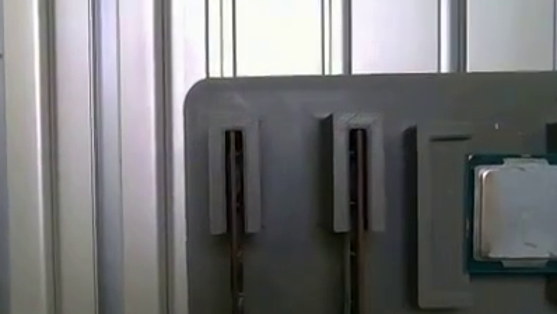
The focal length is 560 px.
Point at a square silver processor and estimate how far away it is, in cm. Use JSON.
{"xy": [525, 196], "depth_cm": 16.9}
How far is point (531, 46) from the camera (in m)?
0.18
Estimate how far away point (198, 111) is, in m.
0.18
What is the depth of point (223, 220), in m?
0.17
